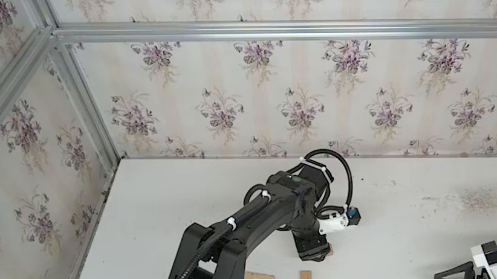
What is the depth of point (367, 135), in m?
1.224
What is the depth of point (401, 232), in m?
1.079
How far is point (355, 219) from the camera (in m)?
0.924
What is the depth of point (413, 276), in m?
1.005
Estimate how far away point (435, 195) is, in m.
1.154
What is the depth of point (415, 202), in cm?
113.7
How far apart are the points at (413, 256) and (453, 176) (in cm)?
31.8
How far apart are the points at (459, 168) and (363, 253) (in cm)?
41.4
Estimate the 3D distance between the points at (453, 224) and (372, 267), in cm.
26.2
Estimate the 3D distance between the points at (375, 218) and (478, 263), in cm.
35.3
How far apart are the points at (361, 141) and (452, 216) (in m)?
0.327
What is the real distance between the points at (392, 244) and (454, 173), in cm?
31.9
